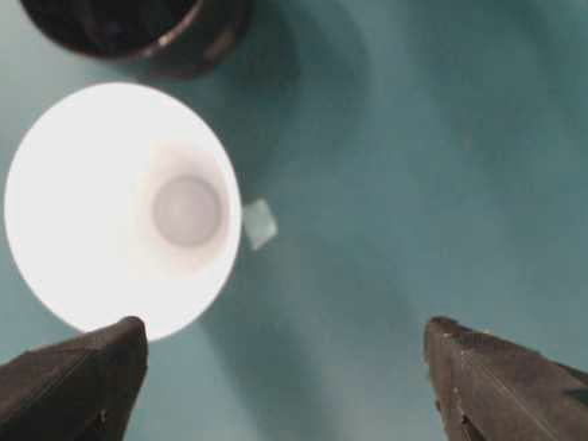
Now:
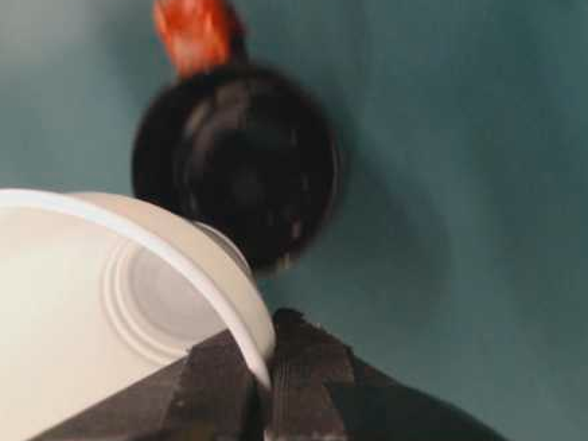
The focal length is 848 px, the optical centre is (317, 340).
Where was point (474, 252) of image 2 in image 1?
[399, 48]
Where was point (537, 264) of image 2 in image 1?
[469, 56]
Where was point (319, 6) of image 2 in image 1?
out of view
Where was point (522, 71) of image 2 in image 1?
out of view
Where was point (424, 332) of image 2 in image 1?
[352, 143]
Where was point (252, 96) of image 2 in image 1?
out of view
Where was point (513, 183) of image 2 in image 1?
out of view
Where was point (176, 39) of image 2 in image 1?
out of view
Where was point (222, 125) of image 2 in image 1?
out of view
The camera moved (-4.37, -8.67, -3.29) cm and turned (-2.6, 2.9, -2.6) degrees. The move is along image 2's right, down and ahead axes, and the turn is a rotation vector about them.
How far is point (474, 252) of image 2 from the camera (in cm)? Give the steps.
In image 1: (399, 48)
Lens distortion: small
Corrected for the turn = (399, 48) rotated by (2.6, -2.9, 2.6) degrees = (371, 9)
Disparity in y = 9 − 252 = -243 px
Pixels from centre = 9 − 340 = -331 px
Depth = (focal length × move down − pixels from centre × move ahead) / disparity = (848 × (-8.67) − (-331) × (-3.29)) / (-243) = (-7352.16 − 1088.99) / (-243) = -8441.15 / (-243) = 34.7 cm
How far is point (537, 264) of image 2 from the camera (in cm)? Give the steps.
In image 1: (469, 56)
Lens distortion: small
Corrected for the turn = (469, 56) rotated by (2.6, -2.9, 2.6) degrees = (441, 21)
Disparity in y = 21 − 264 = -243 px
Pixels from centre = 21 − 340 = -319 px
Depth = (focal length × move down − pixels from centre × move ahead) / disparity = (848 × (-8.67) − (-319) × (-3.29)) / (-243) = (-7352.16 − 1049.51) / (-243) = -8401.67 / (-243) = 34.6 cm
